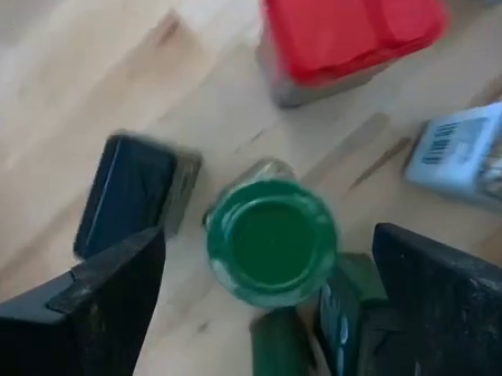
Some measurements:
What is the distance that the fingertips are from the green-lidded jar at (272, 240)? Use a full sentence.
Measured from the fingertips, the green-lidded jar at (272, 240) is 0.6 inches away.
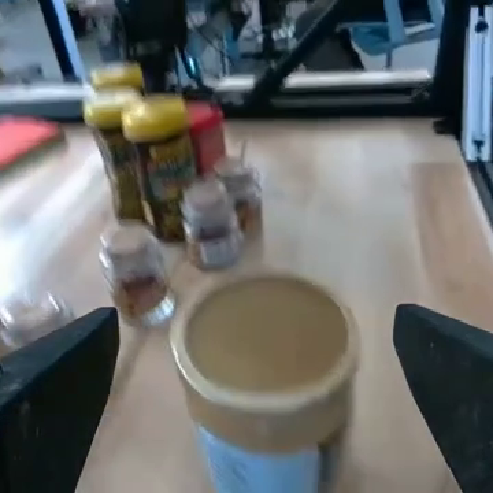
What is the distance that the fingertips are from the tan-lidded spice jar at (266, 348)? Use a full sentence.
Measured from the fingertips, the tan-lidded spice jar at (266, 348) is 1.1 inches away.
